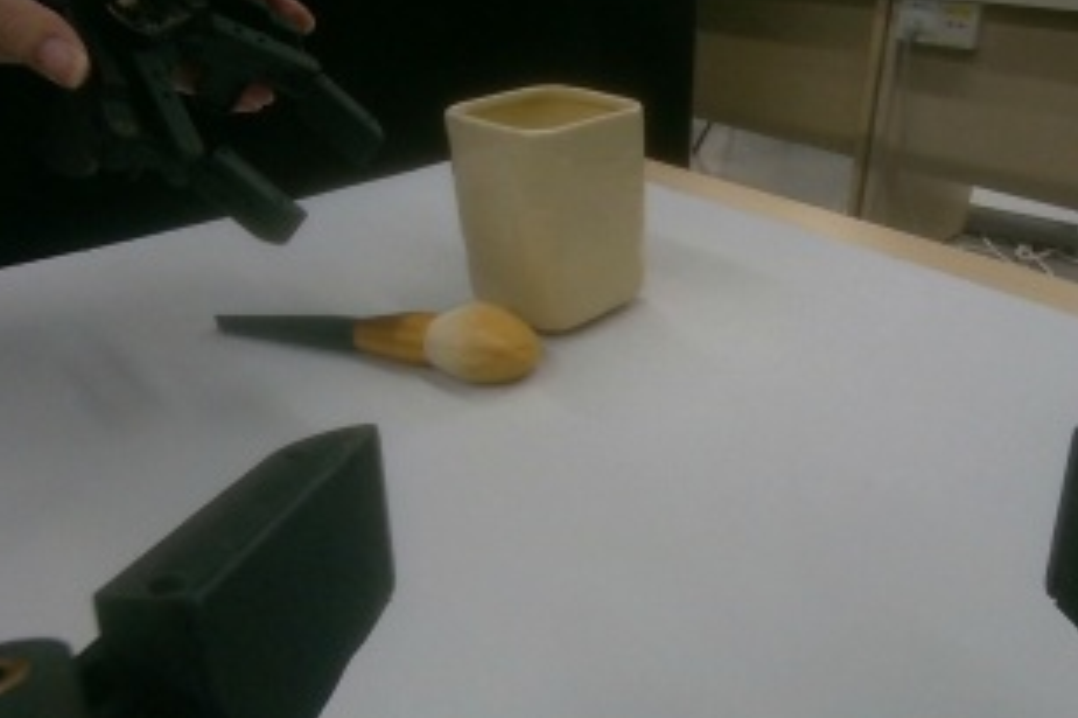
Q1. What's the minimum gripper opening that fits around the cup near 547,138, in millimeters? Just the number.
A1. 96

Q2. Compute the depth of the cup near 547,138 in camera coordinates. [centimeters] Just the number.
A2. 35.1

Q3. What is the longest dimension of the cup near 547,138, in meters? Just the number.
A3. 0.141

